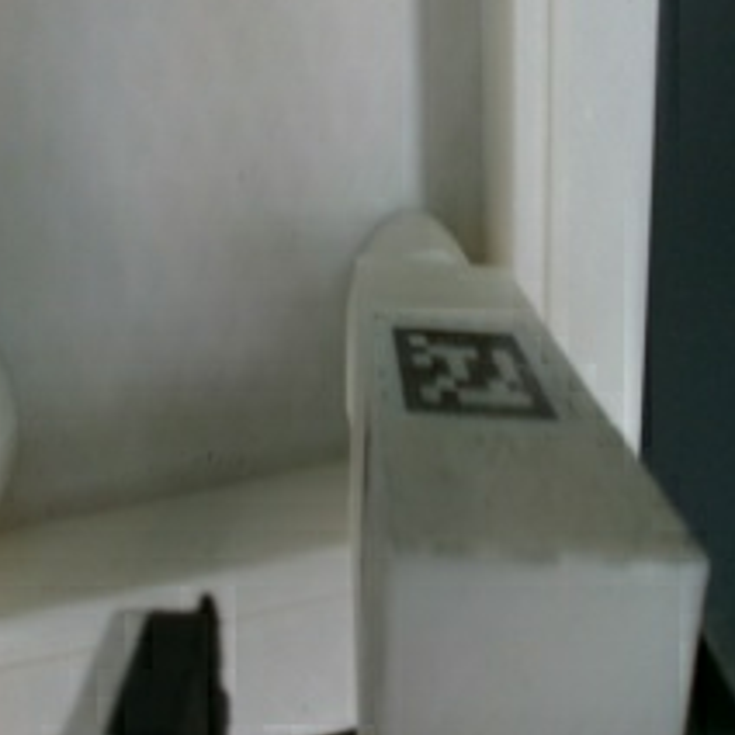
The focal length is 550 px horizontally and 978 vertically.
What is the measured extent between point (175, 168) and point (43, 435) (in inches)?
2.01

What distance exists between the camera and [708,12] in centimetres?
13.2

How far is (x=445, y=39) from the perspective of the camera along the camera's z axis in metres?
0.127

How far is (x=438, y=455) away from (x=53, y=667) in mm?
102

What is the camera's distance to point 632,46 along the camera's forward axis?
0.105 meters

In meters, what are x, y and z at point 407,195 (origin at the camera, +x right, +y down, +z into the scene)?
(0.010, -0.024, 0.133)

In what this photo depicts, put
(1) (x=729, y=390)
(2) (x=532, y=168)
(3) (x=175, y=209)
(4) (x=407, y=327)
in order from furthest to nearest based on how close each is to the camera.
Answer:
(1) (x=729, y=390)
(3) (x=175, y=209)
(2) (x=532, y=168)
(4) (x=407, y=327)

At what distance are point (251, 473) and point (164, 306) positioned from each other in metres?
0.032

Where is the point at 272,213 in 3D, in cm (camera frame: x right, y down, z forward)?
(-2.3, -2.1, 13.2)

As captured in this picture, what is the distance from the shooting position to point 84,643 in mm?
122

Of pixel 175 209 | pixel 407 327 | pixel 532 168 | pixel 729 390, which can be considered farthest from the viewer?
pixel 729 390

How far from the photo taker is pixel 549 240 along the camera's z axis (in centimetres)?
11.1

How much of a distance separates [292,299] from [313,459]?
2.5 cm

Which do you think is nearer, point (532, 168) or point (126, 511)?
point (532, 168)

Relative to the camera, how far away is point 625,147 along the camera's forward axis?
10.8 centimetres

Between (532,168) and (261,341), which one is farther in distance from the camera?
(261,341)

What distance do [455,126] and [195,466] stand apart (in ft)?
0.267

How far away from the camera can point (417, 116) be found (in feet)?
0.427

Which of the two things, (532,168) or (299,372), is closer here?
(532,168)

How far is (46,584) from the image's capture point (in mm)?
125

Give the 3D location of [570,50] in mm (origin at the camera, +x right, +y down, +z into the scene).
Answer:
(39, -34, 104)

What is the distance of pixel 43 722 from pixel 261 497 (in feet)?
0.179

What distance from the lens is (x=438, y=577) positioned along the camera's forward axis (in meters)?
0.055
